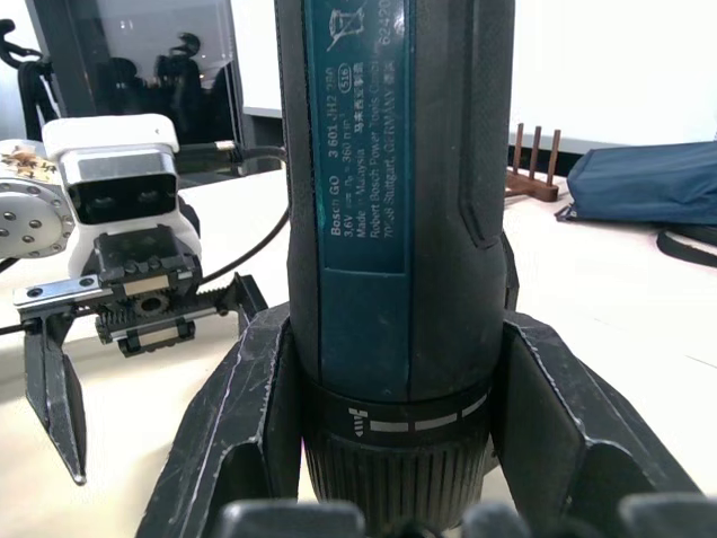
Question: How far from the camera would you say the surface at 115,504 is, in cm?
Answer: The camera is 20.9 centimeters from the surface at 115,504.

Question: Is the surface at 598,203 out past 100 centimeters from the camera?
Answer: Nope.

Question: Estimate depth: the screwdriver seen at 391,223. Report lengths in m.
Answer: The camera is 0.063 meters from the screwdriver seen at 391,223.

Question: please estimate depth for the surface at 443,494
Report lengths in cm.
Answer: Roughly 7.9 centimeters.

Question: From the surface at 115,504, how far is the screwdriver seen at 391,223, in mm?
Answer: Looks like 222 millimeters.

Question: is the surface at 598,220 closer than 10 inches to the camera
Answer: Nope.

